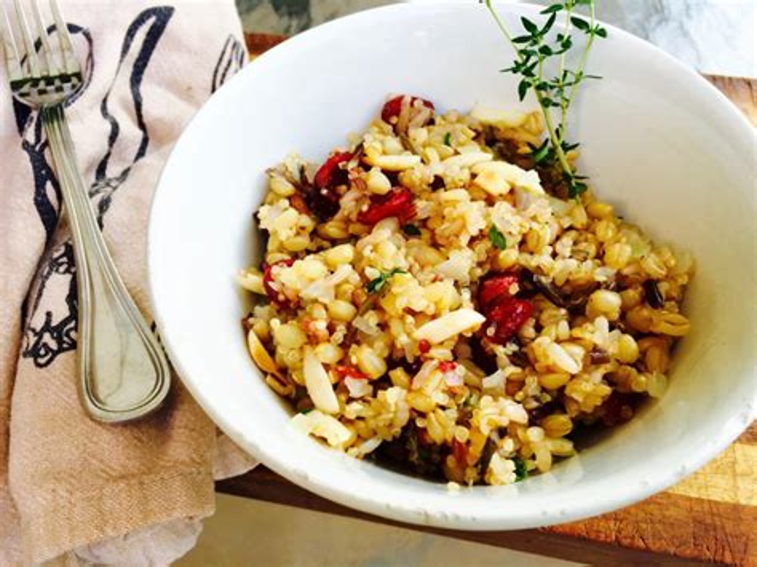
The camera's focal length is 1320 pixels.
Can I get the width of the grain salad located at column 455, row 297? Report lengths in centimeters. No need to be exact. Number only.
11
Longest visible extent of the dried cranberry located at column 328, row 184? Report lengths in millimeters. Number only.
20
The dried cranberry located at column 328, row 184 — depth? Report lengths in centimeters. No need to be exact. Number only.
38
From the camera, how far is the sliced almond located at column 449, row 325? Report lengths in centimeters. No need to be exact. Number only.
34
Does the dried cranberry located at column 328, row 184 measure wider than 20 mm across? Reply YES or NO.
NO.
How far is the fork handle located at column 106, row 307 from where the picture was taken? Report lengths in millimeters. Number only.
382
